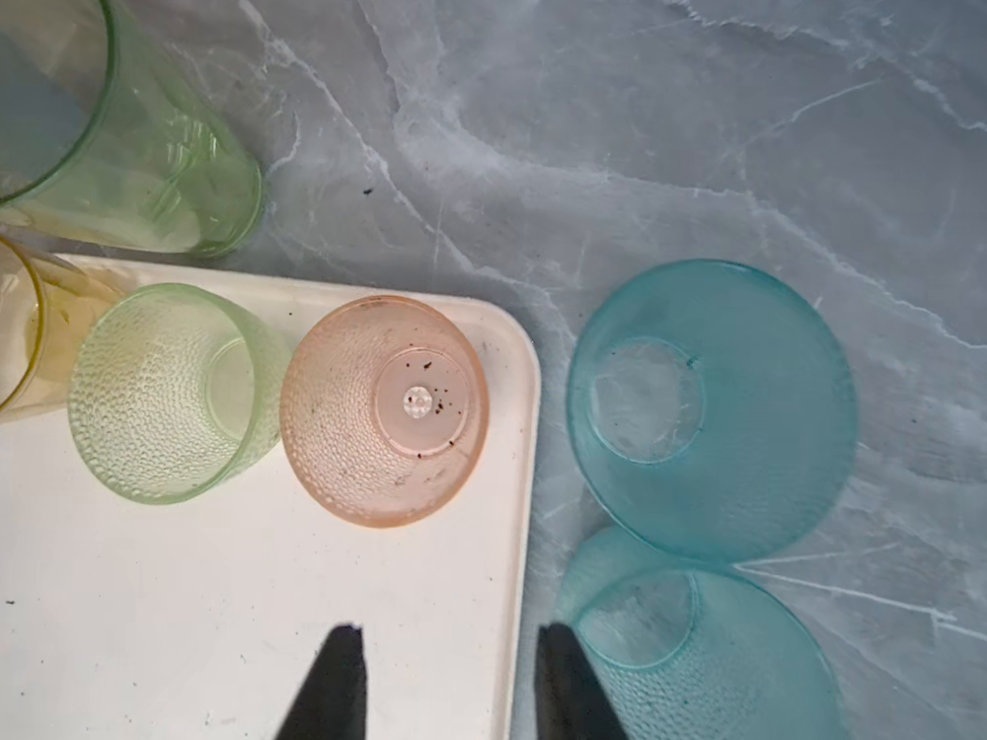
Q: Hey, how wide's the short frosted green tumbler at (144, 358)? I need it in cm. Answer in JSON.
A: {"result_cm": 7.8}
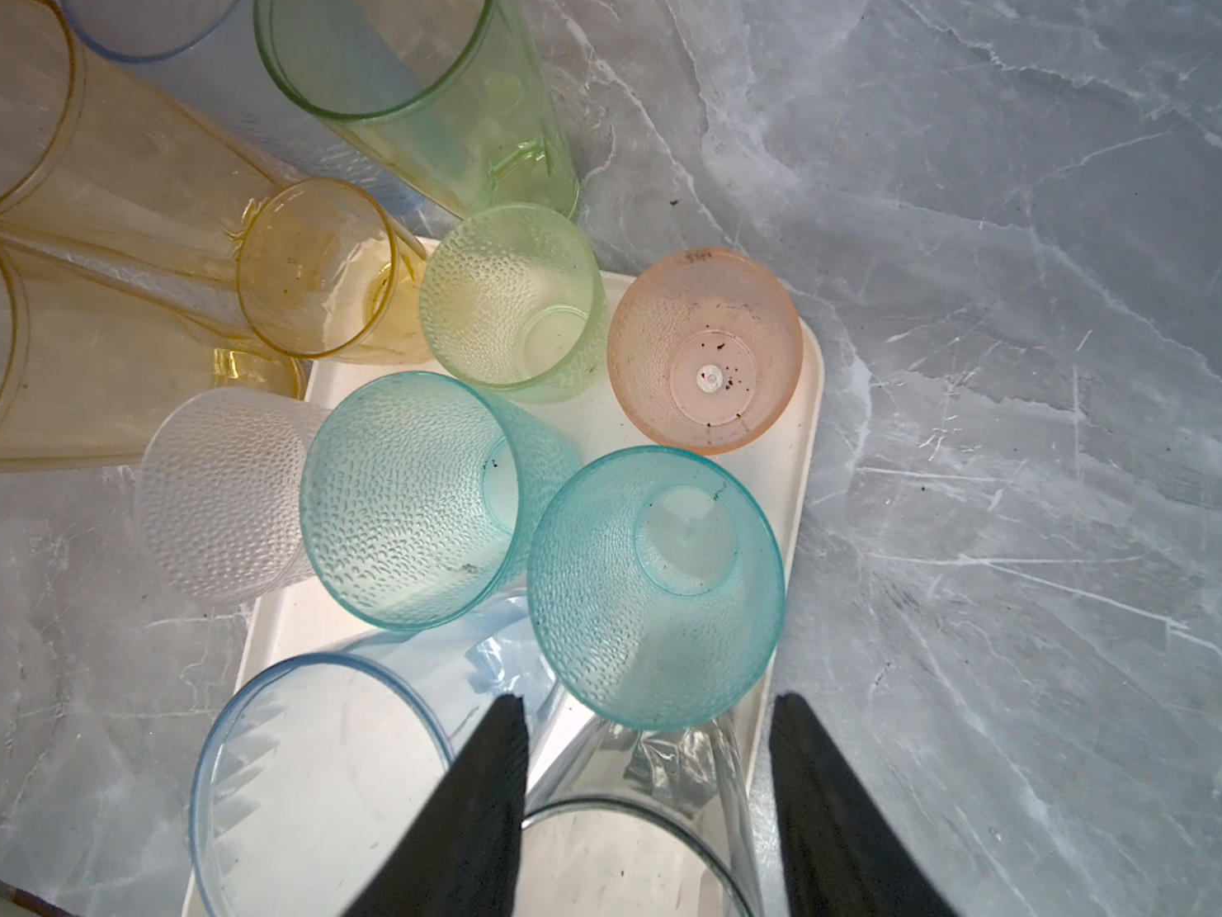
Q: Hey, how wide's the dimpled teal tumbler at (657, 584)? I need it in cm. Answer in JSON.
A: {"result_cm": 7.8}
